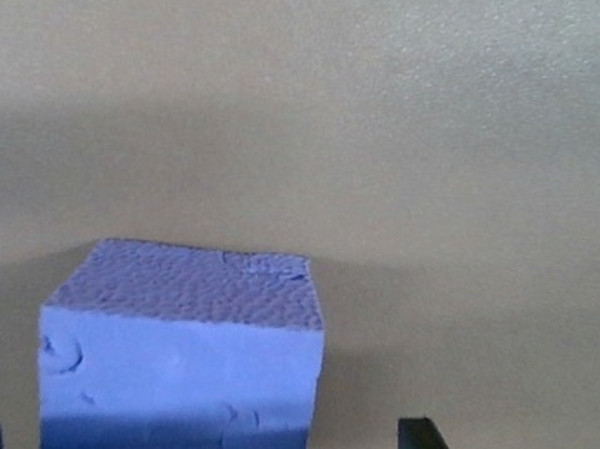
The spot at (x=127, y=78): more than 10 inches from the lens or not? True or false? false
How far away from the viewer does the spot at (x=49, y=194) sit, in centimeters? I'd estimate 18 centimeters.
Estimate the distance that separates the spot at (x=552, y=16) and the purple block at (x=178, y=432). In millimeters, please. Just about 145 millimeters.
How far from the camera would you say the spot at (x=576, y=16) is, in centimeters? Its depth is about 19 centimeters.
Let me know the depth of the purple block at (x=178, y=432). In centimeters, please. I'd estimate 14 centimeters.
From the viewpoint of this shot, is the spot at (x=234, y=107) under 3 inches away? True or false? false
